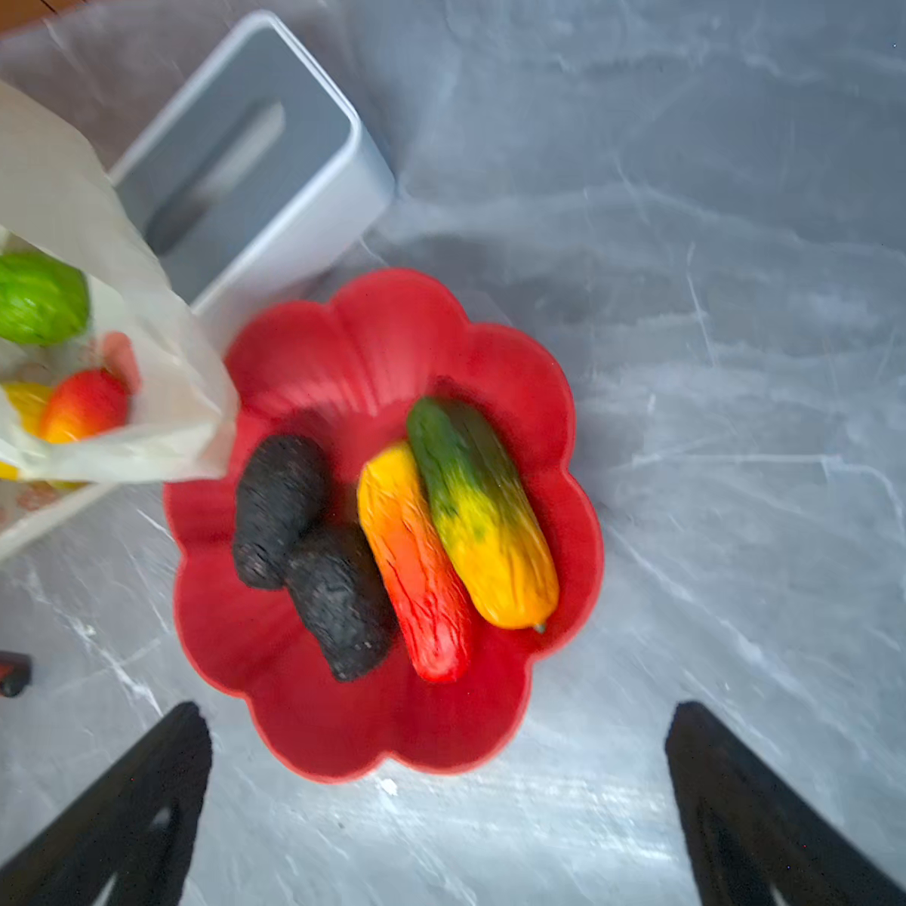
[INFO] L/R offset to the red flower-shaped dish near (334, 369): 6.6 cm left
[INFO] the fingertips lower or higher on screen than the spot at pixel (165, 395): lower
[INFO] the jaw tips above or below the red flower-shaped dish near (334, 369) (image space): below
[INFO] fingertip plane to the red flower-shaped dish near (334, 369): 24.4 cm
